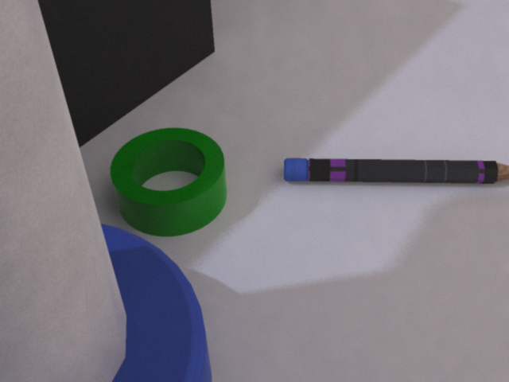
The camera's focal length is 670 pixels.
distance to pixel (219, 16) minus distance to pixel (6, 368) ... 249 mm
pixel (379, 334) camera depth ... 243 mm
pixel (218, 201) vs pixel (446, 113) farther ... pixel (446, 113)
range to pixel (116, 292) ... 195 mm
pixel (11, 251) observed depth ... 137 mm
measured distance pixel (218, 201) to pixel (219, 16) ... 164 mm
